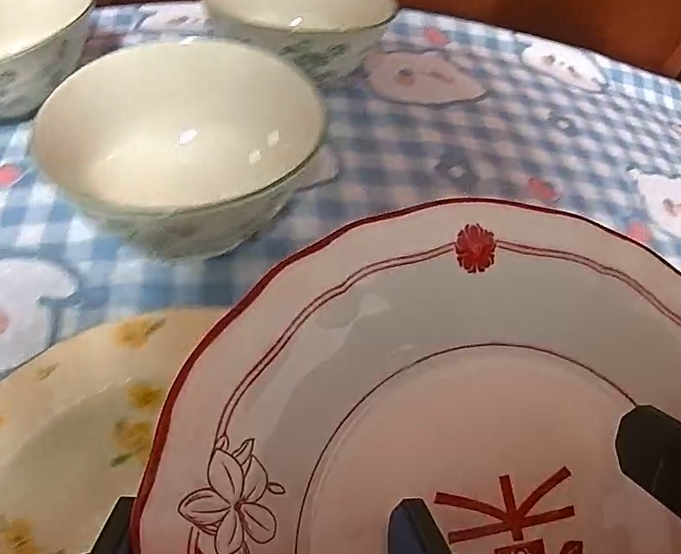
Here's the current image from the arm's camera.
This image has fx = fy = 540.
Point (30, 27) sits 30.3 cm from the camera.
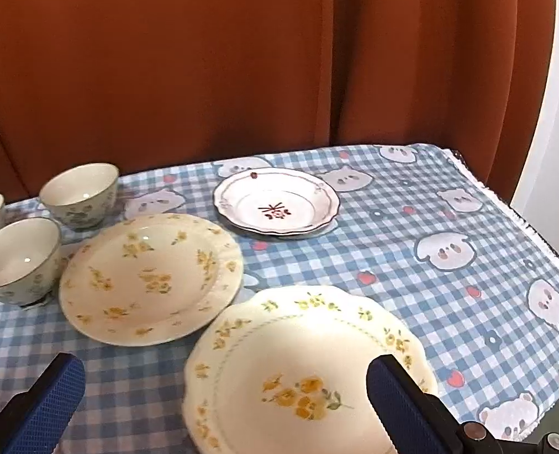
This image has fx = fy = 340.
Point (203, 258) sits 38.6 cm from the camera.
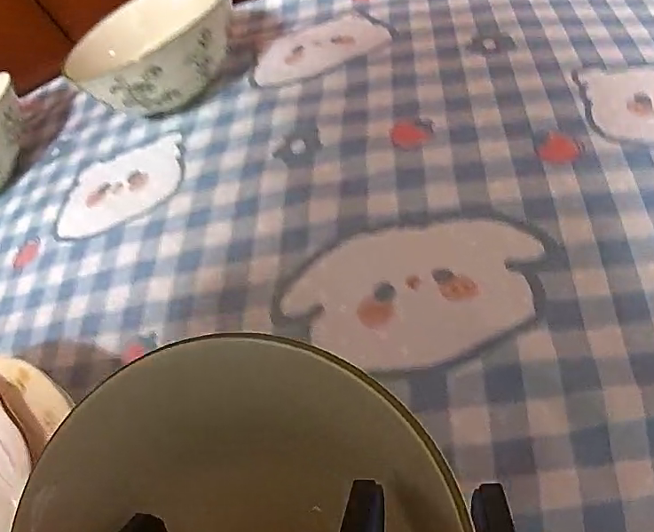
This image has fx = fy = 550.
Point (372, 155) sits 28.6 cm from the camera.
